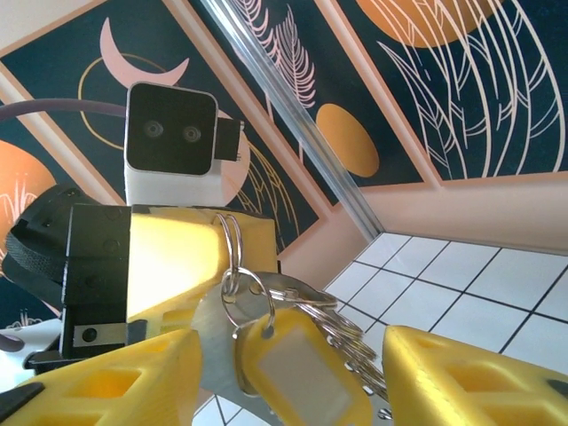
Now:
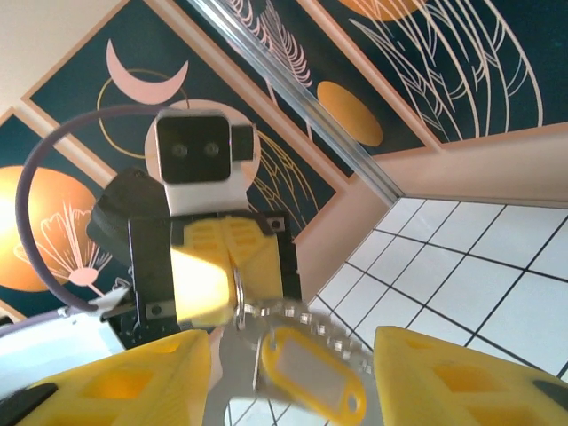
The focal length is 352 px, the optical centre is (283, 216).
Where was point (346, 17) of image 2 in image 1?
[375, 39]
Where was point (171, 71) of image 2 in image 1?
[169, 65]
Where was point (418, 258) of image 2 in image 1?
[407, 293]
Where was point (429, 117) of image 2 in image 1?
[437, 152]
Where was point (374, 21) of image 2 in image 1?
[404, 47]
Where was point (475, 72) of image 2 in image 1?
[501, 110]
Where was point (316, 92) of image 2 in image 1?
[315, 115]
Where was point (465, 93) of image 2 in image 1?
[484, 131]
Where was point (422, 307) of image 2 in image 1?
hidden
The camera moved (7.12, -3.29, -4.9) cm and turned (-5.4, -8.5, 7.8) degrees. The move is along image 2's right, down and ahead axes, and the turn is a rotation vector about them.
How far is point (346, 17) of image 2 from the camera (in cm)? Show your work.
Match in image 1: (375, 39)
Lens distortion: small
Without the rotation = (375, 39) rotated by (5.4, 8.5, -7.8) degrees = (410, -31)
Disparity in x = 410 − 346 = 64 px
Pixels from centre = 410 − 283 = 127 px
Depth = (focal length × move right − pixels from centre × move ahead) / disparity = (352 × 7.12 − 127 × (-4.9)) / 64 = (2506.24 − (-622.3)) / 64 = 3128.54 / 64 = 48.9 cm
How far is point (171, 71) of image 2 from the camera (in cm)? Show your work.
Match in image 1: (169, 65)
Lens distortion: small
Without the rotation = (169, 65) rotated by (5.4, 8.5, -7.8) degrees = (199, 45)
Disparity in x = 199 − 171 = 28 px
Pixels from centre = 199 − 283 = -84 px
Depth = (focal length × move right − pixels from centre × move ahead) / disparity = (352 × 7.12 − (-84) × (-4.9)) / 28 = (2506.24 − 411.6) / 28 = 2094.64 / 28 = 74.8 cm
